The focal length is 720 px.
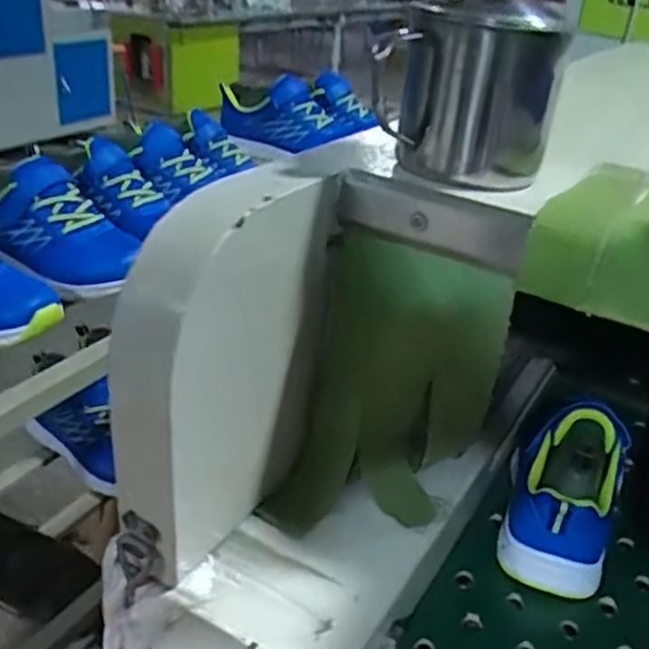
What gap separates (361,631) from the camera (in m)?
0.376

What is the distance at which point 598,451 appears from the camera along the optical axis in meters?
0.480

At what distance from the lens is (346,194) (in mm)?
411

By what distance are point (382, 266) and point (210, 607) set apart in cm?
21.0

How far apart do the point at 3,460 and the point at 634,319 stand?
675mm

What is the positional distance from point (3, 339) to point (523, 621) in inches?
15.59

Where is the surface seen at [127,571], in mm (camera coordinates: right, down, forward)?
(-108, 135, 397)

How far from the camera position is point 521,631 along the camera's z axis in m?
0.448

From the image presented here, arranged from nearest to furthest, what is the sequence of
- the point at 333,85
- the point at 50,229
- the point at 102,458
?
the point at 50,229
the point at 102,458
the point at 333,85

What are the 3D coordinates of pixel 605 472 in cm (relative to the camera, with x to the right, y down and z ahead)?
(19.2, 10.1, 49.1)

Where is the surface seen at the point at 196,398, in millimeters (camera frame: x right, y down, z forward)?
(-81, 47, 457)

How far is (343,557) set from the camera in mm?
418

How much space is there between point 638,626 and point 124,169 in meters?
0.556

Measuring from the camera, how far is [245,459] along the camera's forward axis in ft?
1.684

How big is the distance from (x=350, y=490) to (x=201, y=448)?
0.354ft

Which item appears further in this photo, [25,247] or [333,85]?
[333,85]

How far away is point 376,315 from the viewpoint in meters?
0.446

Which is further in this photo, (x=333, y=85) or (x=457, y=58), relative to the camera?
(x=333, y=85)

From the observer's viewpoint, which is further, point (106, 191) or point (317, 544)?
point (106, 191)

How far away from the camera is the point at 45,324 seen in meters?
0.519

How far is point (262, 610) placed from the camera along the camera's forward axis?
384 mm

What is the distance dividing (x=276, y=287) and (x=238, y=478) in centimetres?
18.6

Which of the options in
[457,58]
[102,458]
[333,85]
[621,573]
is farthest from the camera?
[333,85]
